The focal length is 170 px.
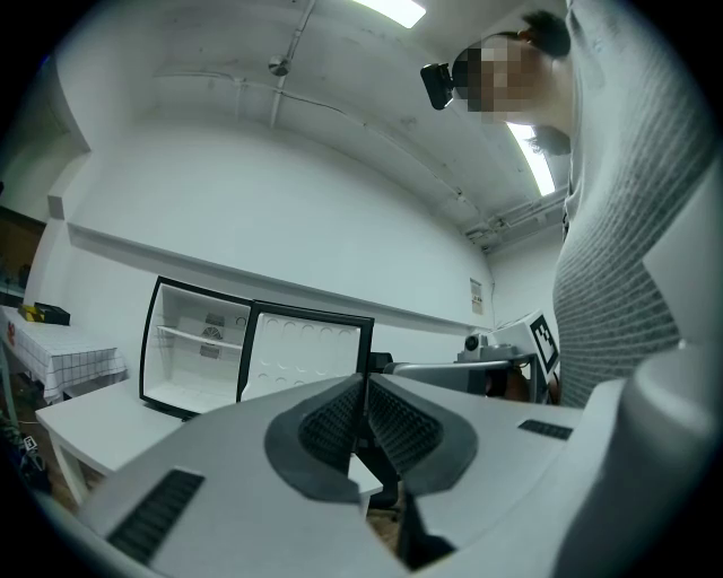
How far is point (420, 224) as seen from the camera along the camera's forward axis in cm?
199.9

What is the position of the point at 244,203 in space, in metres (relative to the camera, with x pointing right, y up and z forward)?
(-0.864, 0.647, 1.034)

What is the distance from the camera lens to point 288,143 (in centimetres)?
128.7

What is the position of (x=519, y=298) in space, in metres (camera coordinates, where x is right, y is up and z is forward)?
(2.681, -0.128, 2.302)

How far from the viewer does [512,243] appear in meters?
2.52

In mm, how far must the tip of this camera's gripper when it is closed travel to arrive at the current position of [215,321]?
841

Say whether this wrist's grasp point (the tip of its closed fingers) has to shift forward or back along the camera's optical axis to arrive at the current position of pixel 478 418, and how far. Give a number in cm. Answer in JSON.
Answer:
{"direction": "back", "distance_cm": 5.9}

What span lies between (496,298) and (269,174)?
377.9 cm

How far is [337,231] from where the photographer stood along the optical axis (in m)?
1.38

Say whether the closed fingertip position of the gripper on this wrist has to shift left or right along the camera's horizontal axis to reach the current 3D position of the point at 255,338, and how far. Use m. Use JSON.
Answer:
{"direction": "left", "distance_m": 0.346}

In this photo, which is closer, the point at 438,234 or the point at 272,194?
the point at 272,194

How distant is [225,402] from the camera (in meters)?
0.52

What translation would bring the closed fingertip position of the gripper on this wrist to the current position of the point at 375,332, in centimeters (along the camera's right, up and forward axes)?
(11.4, -31.2, 136.1)

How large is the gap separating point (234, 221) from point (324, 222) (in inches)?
27.17

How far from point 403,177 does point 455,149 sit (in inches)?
28.13

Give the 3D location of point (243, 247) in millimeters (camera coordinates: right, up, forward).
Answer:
(-801, 294, 1004)

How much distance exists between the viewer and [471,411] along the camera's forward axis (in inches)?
2.22

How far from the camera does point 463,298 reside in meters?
2.20

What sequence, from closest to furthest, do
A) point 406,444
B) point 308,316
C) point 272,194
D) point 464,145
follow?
point 406,444
point 308,316
point 272,194
point 464,145

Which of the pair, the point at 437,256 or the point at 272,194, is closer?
the point at 272,194

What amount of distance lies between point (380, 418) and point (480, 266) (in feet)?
11.18

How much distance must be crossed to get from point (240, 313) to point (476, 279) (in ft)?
10.04

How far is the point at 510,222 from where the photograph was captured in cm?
210.0

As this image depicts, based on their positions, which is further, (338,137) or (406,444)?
(338,137)

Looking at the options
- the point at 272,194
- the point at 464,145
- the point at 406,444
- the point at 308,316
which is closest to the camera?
the point at 406,444

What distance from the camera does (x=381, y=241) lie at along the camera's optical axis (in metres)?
1.61

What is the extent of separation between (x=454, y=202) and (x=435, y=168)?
0.65 meters
